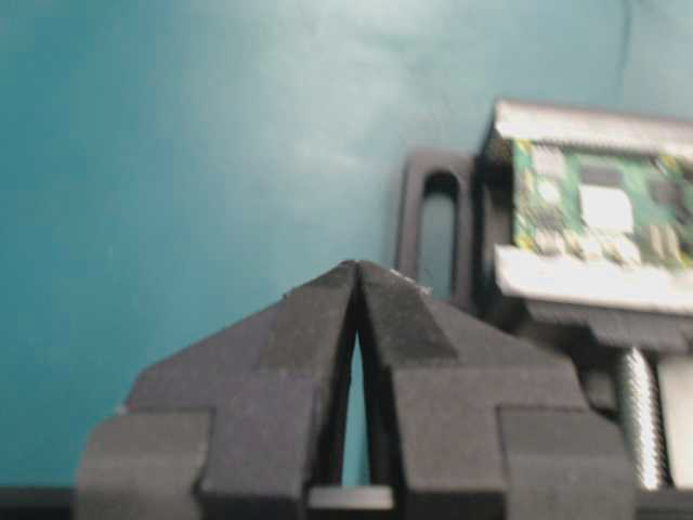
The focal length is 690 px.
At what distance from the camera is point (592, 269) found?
247 mm

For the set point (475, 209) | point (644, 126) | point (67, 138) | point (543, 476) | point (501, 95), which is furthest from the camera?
point (501, 95)

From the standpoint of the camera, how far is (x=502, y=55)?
0.390 metres

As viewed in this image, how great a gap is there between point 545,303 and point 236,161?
0.167 meters

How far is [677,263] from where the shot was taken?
24.9 centimetres

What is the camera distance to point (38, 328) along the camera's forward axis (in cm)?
28.3

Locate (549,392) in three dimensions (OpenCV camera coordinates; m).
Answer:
(0.024, 0.015, 0.078)

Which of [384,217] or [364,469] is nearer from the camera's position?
[364,469]

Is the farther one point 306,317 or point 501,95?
point 501,95

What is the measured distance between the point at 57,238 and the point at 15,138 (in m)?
0.067

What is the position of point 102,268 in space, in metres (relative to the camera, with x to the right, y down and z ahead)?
(-0.101, 0.005, 0.300)

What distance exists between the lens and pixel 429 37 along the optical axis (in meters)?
0.395

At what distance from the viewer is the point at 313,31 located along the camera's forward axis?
39.2cm

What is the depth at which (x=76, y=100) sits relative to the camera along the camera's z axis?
0.353 metres

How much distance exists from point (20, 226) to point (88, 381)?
0.280 feet

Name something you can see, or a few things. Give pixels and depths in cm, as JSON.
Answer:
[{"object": "PCB", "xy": [601, 211], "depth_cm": 26.0}]

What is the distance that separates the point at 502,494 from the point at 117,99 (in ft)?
1.092

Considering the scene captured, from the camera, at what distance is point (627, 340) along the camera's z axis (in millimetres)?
240
